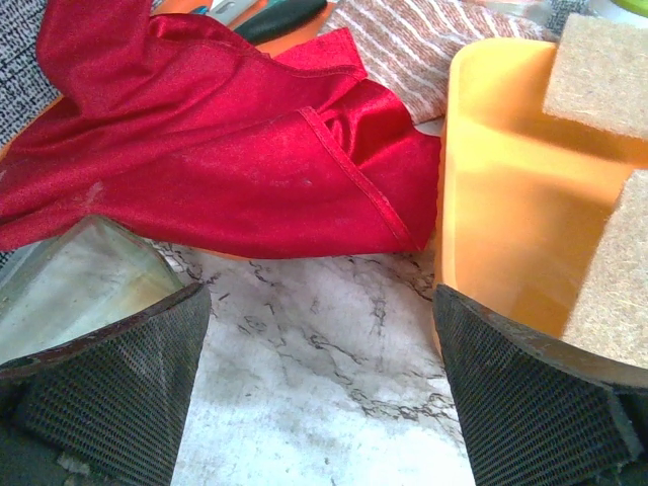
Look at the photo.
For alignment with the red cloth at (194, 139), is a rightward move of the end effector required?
No
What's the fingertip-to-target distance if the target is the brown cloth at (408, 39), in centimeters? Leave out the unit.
24.9
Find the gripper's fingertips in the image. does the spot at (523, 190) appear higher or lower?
Higher
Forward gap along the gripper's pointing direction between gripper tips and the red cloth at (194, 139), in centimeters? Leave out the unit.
13.3
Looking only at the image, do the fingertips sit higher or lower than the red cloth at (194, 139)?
Lower
